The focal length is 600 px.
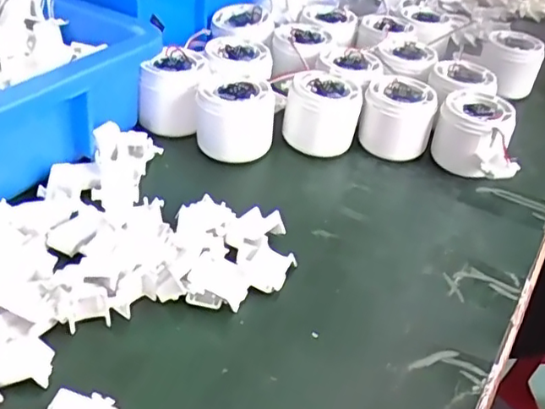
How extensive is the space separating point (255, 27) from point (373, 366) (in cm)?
33.5

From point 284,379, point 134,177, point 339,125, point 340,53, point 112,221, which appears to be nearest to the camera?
point 284,379

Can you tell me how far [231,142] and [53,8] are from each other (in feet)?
0.557

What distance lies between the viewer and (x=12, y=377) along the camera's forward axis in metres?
0.292

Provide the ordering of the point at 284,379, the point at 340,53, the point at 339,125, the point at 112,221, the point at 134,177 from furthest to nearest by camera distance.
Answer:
the point at 340,53
the point at 339,125
the point at 134,177
the point at 112,221
the point at 284,379

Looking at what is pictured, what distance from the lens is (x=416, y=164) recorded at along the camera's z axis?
484mm

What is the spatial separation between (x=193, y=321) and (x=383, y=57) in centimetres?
30.4

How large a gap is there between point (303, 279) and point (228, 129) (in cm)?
13.7

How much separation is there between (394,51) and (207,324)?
0.319m

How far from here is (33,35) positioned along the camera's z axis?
0.452m

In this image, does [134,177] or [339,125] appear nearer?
[134,177]

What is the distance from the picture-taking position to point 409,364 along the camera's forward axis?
32.5cm

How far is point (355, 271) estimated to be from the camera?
0.376m

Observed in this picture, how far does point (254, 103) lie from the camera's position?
17.40 inches

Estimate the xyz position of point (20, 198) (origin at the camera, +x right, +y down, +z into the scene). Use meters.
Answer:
(-0.162, -0.004, 0.396)

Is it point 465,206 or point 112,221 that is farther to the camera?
point 465,206

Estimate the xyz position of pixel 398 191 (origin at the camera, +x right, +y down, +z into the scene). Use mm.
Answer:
(95, -10, 449)

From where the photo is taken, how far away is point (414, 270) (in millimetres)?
387

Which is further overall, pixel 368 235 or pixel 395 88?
pixel 395 88

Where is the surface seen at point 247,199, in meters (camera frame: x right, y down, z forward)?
(-0.019, -0.004, 0.471)

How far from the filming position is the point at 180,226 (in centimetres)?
37.1

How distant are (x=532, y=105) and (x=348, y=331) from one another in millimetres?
370

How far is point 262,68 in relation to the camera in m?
0.482
